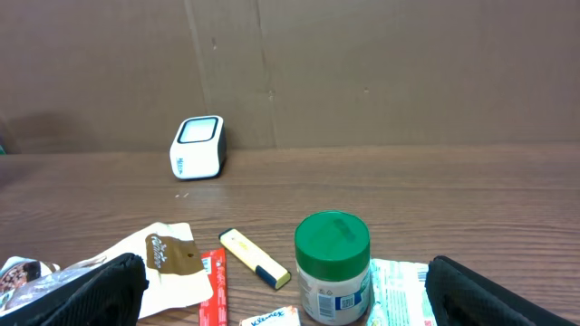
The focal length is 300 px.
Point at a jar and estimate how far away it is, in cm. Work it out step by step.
Pixel: (331, 235)
Edge pixels: (297, 268), (368, 268)
Apparent size = 368 - 297 = 71 px
Actual size ≈ 5.8 cm
Depth = focal length * actual size / apparent size = 300 * 5.8 / 71 = 24.5 cm
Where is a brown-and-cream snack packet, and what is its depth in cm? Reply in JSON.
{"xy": [164, 244], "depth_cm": 35.1}
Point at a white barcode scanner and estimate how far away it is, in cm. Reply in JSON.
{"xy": [198, 148], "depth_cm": 53.2}
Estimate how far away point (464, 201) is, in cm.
41.1
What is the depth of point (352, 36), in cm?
53.1
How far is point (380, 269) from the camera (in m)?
0.303
